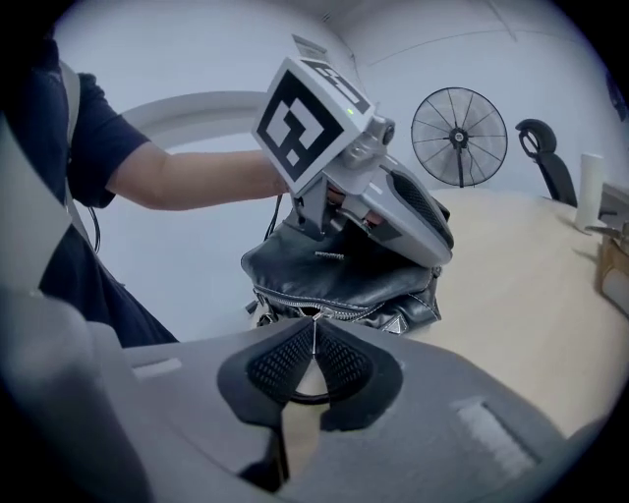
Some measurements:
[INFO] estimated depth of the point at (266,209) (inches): 30.6
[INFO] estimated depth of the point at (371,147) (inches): 3.6
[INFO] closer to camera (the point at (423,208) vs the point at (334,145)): point at (334,145)
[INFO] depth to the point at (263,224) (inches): 30.5
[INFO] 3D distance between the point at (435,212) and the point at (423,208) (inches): 0.5
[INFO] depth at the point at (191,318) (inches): 21.2
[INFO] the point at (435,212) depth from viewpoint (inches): 4.9
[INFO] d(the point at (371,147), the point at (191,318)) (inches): 34.2
